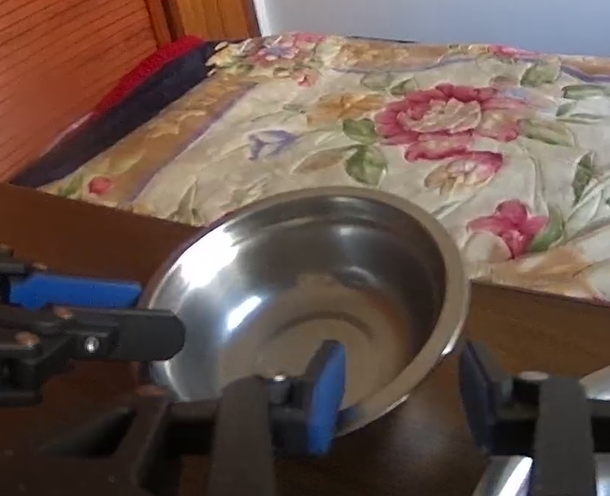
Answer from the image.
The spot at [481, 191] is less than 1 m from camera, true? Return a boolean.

true

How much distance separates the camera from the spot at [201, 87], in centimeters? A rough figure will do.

114

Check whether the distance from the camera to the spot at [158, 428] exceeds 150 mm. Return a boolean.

false

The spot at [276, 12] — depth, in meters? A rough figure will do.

2.16

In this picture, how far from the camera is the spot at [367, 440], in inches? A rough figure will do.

7

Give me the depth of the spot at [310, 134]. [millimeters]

945

